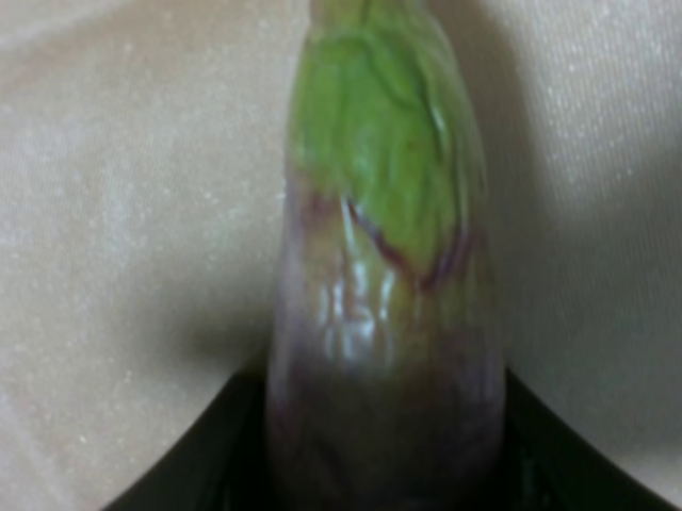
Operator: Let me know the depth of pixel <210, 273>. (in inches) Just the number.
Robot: 4.4
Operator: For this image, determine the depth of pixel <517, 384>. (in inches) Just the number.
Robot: 4.0
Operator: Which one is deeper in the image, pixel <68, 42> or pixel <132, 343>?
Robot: pixel <132, 343>
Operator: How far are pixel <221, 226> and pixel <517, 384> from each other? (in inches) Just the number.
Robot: 2.1
